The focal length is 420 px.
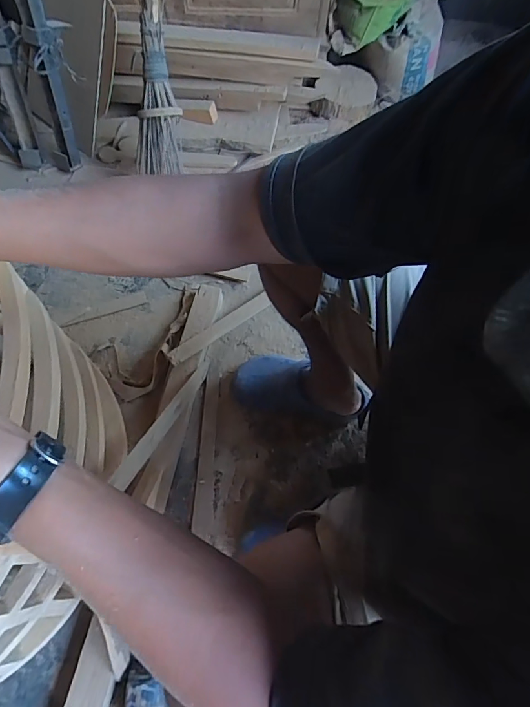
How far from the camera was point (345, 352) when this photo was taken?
60.8 cm

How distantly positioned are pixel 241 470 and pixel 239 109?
35.44 inches

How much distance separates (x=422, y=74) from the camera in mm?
1084

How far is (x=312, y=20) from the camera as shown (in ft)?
3.20

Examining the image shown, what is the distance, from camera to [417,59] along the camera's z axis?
1.04 metres

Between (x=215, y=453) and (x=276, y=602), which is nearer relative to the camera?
(x=276, y=602)

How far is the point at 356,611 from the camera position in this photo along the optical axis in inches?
15.10

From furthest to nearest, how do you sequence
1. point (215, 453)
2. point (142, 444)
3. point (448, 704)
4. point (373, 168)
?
1. point (215, 453)
2. point (142, 444)
3. point (373, 168)
4. point (448, 704)

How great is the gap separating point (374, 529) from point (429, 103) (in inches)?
13.74

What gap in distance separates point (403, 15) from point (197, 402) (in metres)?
1.04

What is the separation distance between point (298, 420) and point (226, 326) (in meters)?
0.24

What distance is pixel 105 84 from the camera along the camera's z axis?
3.419ft

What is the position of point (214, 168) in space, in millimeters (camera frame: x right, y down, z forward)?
(-145, -516, 1103)

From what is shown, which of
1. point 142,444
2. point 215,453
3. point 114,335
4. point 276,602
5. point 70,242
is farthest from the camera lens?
point 114,335

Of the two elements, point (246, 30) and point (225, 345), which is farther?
point (246, 30)

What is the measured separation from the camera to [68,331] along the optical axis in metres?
0.89

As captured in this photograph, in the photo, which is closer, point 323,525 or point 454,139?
point 454,139

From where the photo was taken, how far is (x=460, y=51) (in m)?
1.28

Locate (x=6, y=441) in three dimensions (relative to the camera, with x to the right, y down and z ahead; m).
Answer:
(-0.152, 0.051, 0.236)

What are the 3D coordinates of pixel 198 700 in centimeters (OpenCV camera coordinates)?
(-4.0, 19.4, 25.7)

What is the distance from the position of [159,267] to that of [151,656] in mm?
254

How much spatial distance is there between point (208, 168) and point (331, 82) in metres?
0.38

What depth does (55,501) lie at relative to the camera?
0.24 m
